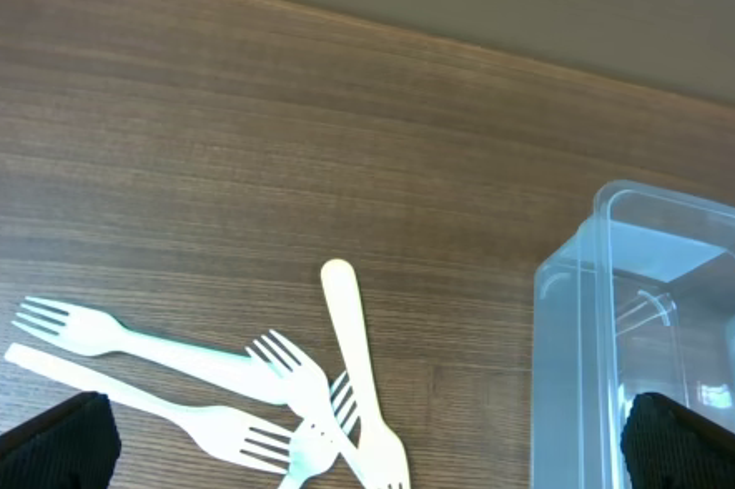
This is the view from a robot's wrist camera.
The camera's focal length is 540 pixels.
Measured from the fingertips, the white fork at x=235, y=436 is 23.1 cm away.
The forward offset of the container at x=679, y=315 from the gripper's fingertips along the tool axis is 25.4 cm.
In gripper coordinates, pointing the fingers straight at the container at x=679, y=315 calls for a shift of 22.3 cm right and 15.8 cm down.
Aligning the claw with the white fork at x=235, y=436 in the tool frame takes 7.7 cm left and 16.2 cm down.
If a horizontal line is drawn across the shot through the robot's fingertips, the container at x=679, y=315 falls above it.
